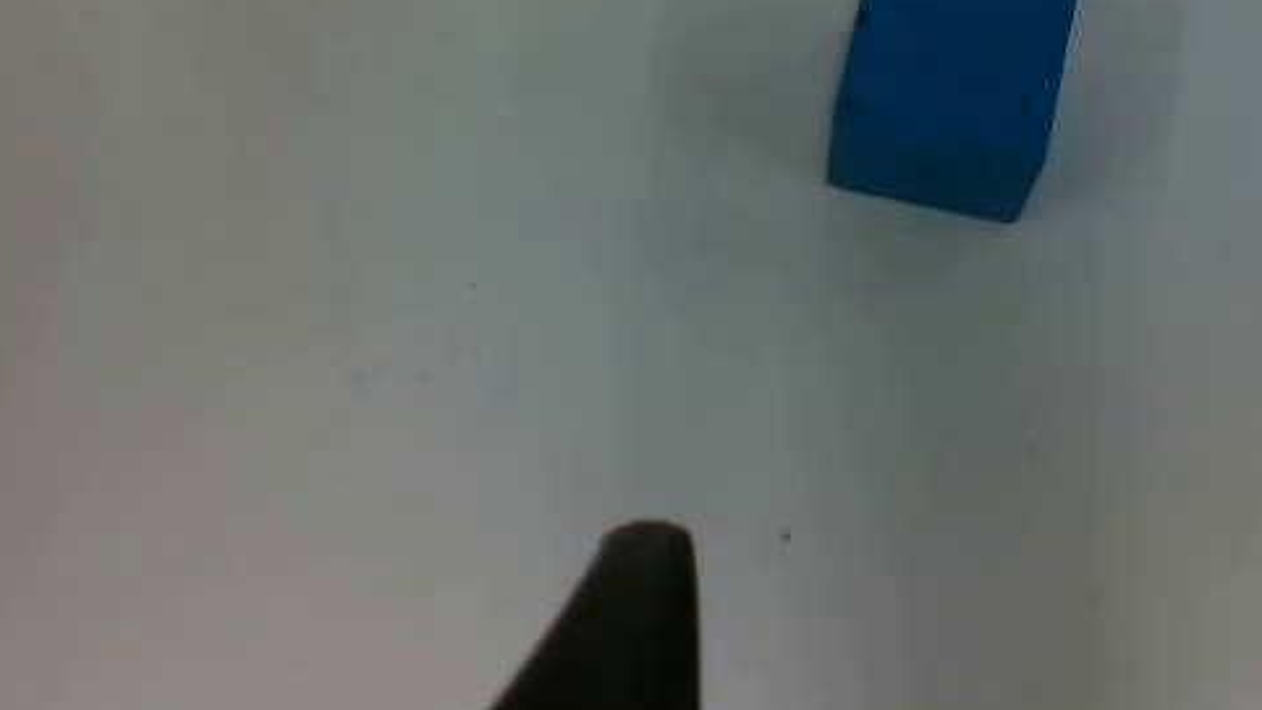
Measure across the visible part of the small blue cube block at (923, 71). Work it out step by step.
Physical size ≈ 4.8 cm
Endpoints: (848, 57), (1056, 98)
Size in pixels = √((1056 − 848)² + (98 − 57)²) = 212 px
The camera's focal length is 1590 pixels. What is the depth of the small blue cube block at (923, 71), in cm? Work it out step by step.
Depth = focal length × physical size / size in pixels = 1590 × 4.8 / 212 = 36.0 cm
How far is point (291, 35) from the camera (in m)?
0.428
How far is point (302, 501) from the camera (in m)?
0.387
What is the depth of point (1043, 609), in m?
0.378
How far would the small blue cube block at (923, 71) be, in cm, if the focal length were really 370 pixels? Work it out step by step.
Depth = focal length × physical size / size in pixels = 370 × 4.8 / 212 = 8.4 cm
